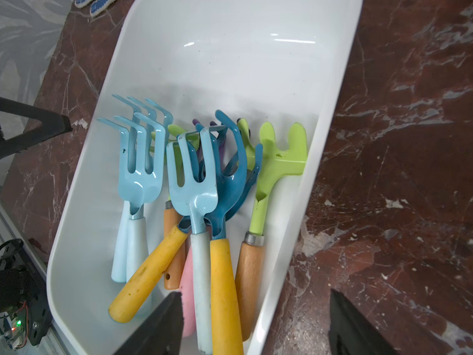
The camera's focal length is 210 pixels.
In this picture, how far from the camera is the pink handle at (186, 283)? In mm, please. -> About 209 millimeters
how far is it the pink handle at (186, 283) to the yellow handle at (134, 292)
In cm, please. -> About 4.6 centimeters
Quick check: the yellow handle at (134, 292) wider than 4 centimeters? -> No
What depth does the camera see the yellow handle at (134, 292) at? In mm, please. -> About 194 millimeters
